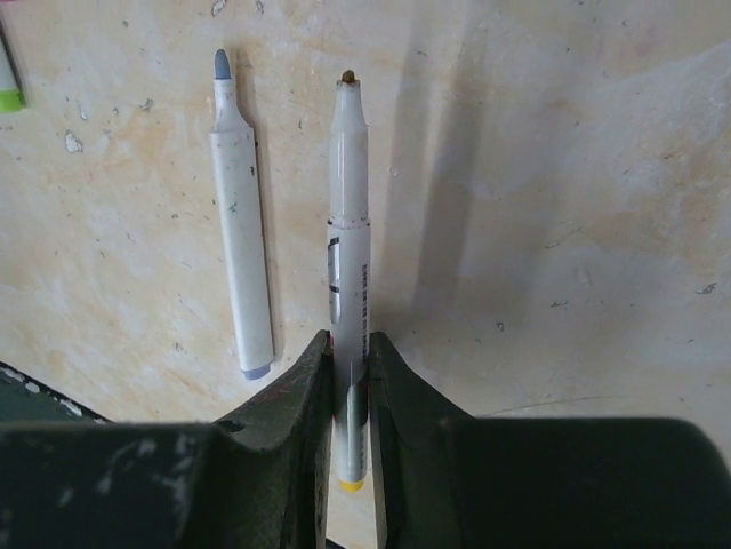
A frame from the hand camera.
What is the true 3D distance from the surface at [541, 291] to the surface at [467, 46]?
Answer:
approx. 6.5 cm
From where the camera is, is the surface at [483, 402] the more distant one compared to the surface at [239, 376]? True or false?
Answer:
false
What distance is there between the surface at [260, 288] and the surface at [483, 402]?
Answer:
approx. 8.4 cm
